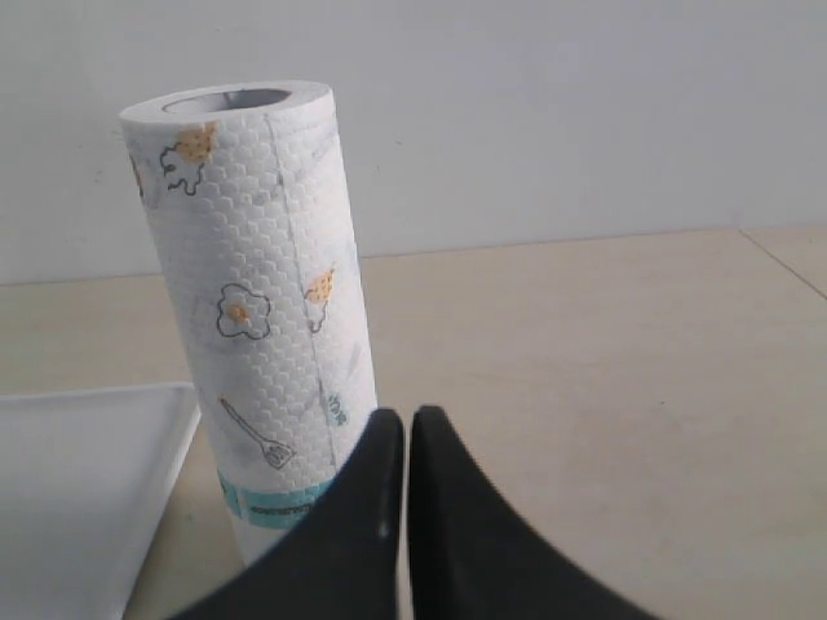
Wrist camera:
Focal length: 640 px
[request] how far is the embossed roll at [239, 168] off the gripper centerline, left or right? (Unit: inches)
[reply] About 2.3in to the left.
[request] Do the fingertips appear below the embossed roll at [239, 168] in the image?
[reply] Yes.
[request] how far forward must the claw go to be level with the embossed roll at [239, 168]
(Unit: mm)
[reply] 121mm ahead.
